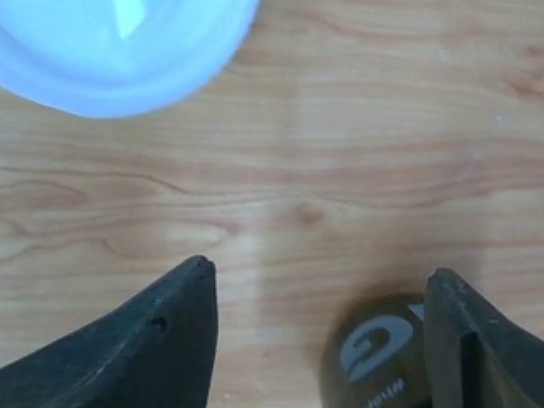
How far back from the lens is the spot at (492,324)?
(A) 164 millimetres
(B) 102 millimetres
(B)
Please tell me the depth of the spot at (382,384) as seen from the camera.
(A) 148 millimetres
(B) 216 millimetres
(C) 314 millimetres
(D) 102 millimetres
(B)
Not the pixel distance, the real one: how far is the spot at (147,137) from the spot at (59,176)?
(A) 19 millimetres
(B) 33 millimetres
(B)
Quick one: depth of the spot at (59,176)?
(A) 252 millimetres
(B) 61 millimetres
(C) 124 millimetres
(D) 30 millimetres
(A)
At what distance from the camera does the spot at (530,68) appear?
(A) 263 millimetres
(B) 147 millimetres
(A)
